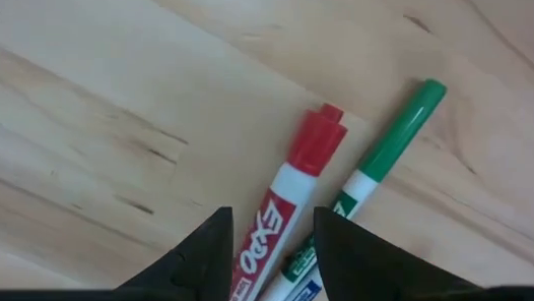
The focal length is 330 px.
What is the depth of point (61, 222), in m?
0.152
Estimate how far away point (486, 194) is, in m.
0.157
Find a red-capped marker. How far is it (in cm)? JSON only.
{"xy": [286, 209], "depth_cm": 14.0}
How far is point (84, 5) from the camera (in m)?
0.128
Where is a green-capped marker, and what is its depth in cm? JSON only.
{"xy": [384, 152], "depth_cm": 14.2}
